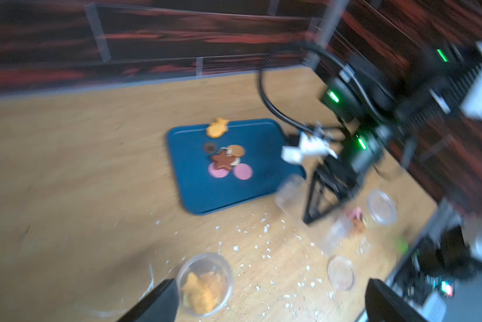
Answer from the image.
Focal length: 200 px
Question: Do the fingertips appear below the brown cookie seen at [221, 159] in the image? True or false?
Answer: True

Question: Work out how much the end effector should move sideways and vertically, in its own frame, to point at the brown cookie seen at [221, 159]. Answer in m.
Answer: Left: 0.107 metres, then down: 0.080 metres

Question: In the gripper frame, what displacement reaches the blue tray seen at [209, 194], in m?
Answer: Left: 0.124 metres, then down: 0.131 metres, then forward: 0.295 metres

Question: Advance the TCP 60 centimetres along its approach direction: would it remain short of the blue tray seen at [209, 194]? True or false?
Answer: False

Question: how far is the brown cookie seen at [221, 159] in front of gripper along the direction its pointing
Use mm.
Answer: 358 millimetres

